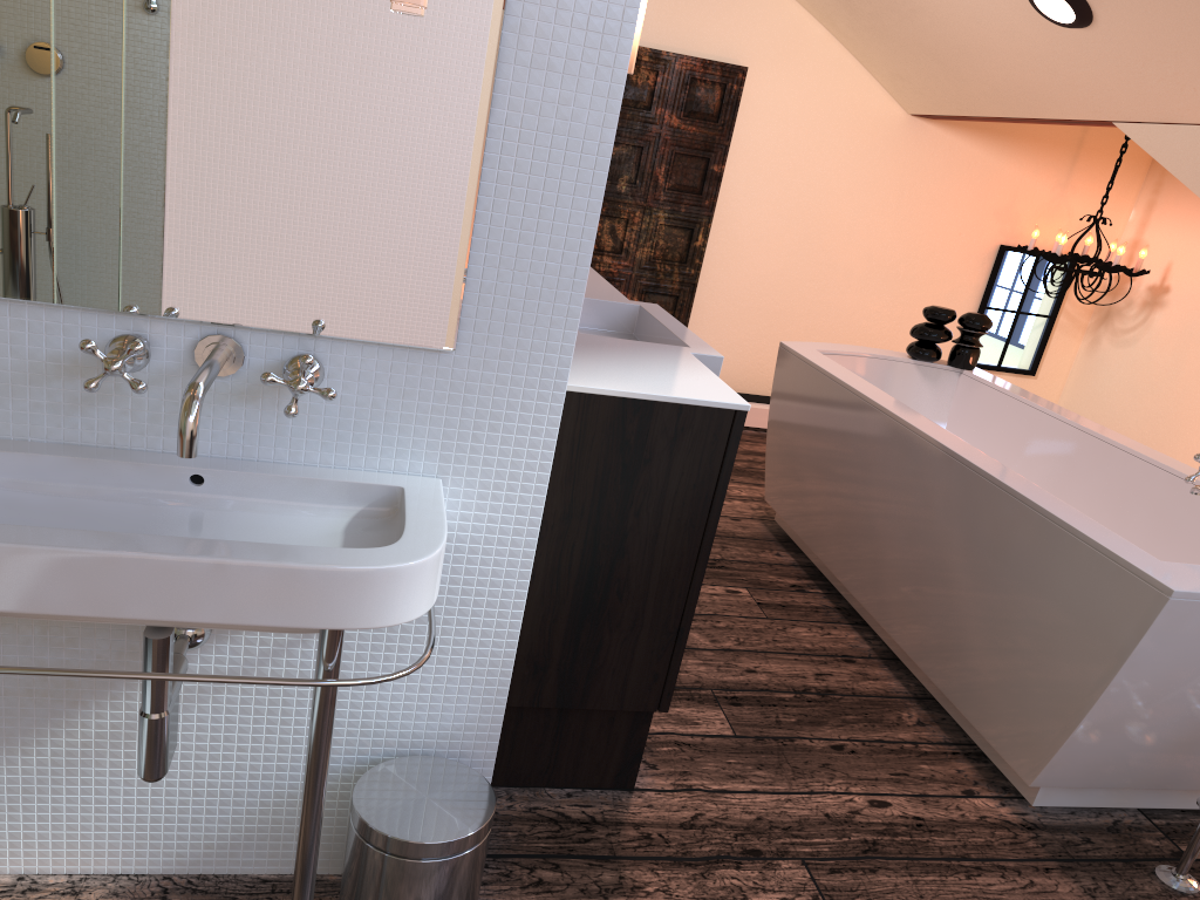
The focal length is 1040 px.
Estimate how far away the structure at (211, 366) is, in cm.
127.1
